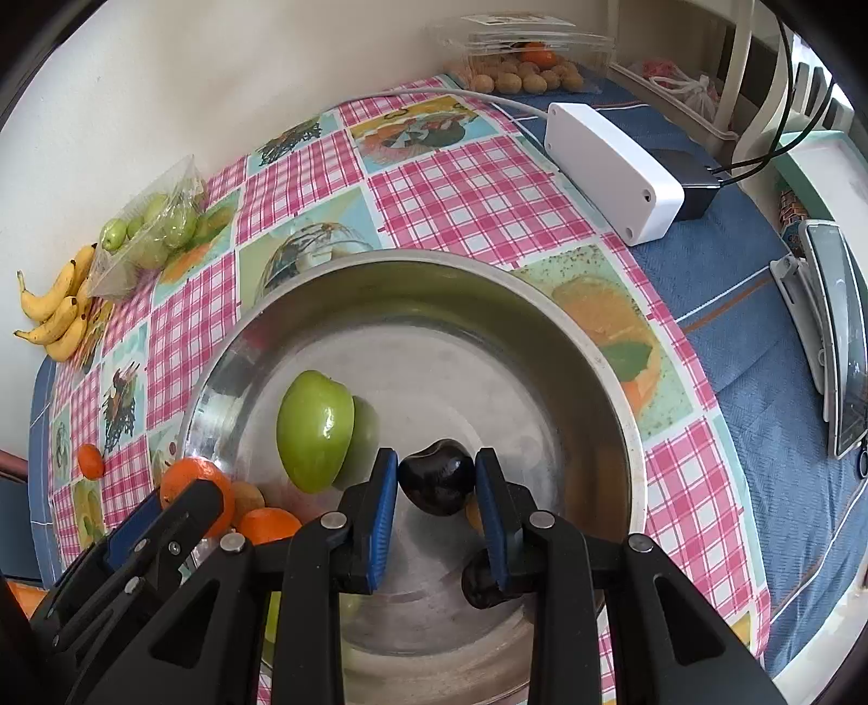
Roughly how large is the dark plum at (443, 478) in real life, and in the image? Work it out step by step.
Actual span ≈ 2.8 cm
Edges: (406, 497), (474, 463)
Span in pixels = √((474 − 406)² + (497 − 463)²) = 76 px
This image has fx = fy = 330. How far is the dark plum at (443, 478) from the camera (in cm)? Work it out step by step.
Distance from the camera = focal length × actual span / span in pixels = 330 × 2.8 / 76 = 12.2 cm
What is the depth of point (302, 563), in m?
0.062
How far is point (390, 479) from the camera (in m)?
0.102
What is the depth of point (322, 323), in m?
0.179
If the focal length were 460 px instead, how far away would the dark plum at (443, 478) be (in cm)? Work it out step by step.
Distance from the camera = focal length × actual span / span in pixels = 460 × 2.8 / 76 = 16.9 cm
